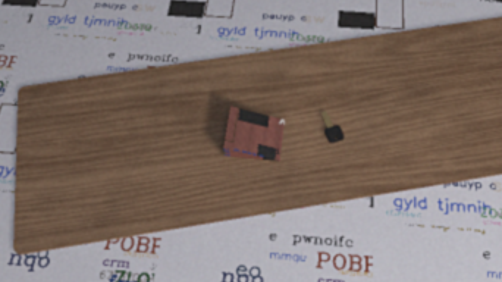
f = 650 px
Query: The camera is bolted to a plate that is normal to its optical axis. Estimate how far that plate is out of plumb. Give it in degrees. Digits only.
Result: 60
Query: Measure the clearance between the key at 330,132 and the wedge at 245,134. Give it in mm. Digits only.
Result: 45
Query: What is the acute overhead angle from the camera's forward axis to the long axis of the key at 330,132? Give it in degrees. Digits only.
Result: 16
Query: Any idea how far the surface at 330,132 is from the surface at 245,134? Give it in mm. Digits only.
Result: 102
